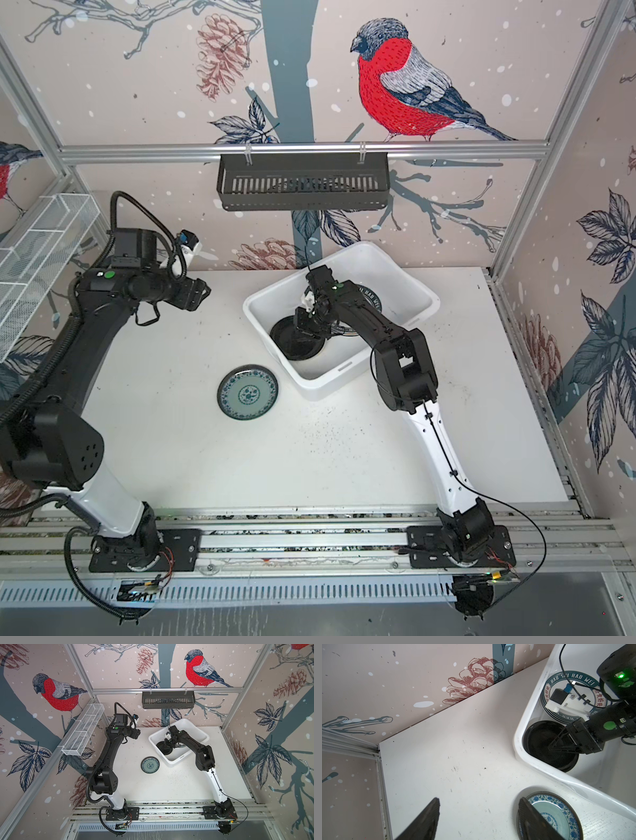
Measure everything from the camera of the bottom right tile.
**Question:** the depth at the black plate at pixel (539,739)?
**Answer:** About 33.7 cm

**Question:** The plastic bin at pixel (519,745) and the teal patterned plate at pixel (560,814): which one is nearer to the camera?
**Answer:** The plastic bin

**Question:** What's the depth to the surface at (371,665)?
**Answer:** About 25.2 cm

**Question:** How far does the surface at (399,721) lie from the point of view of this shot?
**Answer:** About 40.3 cm

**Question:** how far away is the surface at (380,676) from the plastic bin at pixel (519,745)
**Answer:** About 36.4 cm

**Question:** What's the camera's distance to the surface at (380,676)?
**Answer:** About 27.4 cm

